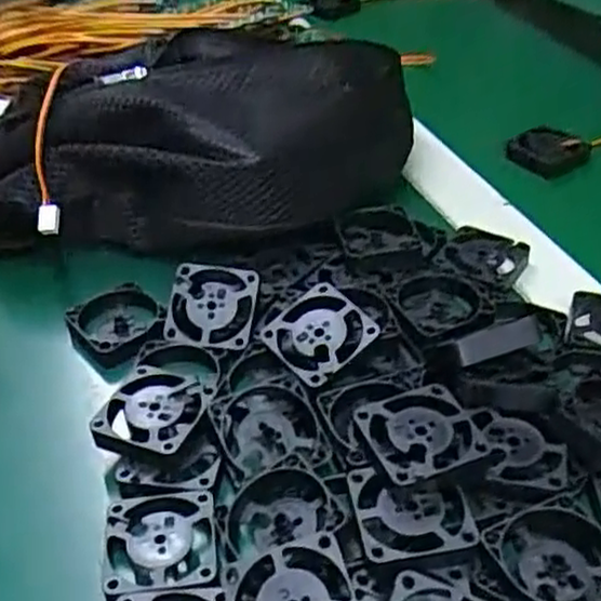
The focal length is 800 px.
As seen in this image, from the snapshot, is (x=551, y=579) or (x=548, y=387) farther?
(x=548, y=387)

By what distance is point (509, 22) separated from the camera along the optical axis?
2.303 feet

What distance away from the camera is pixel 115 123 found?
0.415 meters

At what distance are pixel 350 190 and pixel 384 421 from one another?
161 mm

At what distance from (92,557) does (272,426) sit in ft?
0.279

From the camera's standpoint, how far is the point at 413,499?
285mm

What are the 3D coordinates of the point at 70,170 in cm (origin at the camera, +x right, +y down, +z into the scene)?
(-11.7, -6.6, 41.4)

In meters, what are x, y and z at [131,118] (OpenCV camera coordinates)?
(-0.086, -0.093, 0.416)

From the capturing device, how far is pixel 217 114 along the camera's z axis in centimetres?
41.0

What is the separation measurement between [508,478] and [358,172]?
0.197 metres

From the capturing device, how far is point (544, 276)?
0.429m

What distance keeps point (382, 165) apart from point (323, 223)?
50 mm

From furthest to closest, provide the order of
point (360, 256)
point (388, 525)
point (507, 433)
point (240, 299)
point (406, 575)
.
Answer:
point (360, 256)
point (240, 299)
point (507, 433)
point (388, 525)
point (406, 575)

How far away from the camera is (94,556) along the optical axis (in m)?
0.296

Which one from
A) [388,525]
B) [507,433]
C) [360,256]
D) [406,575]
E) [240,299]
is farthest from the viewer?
[360,256]

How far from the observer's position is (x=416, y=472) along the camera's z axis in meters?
0.283

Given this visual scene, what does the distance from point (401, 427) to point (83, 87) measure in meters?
0.253

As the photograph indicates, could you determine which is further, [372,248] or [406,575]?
[372,248]

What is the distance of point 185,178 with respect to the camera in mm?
414

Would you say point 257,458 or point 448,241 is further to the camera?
point 448,241

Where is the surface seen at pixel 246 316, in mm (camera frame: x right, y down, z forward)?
(-25, 8, 380)

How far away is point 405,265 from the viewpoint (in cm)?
40.7

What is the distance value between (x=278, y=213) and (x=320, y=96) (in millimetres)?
68
